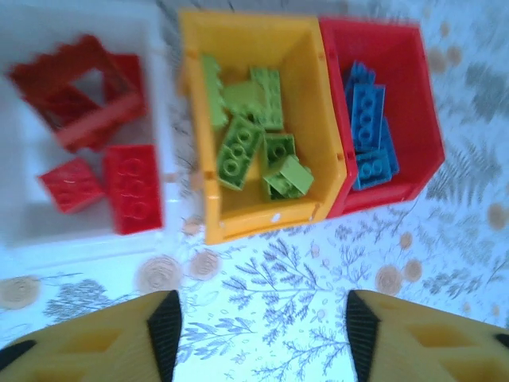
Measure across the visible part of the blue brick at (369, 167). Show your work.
True span ~ 3.4 cm
Endpoints: (366, 153), (373, 186)
Span in the image = sqrt((373 - 366)**2 + (186 - 153)**2) = 34 px
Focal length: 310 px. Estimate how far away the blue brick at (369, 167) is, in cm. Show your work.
Distance = focal length * true span / span in the image = 310 * 3.4 / 34 = 31.0 cm
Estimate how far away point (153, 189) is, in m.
0.231
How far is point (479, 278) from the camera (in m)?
0.420
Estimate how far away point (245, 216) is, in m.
0.263
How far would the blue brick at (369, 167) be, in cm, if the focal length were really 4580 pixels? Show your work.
Distance = focal length * true span / span in the image = 4580 * 3.4 / 34 = 458.0 cm
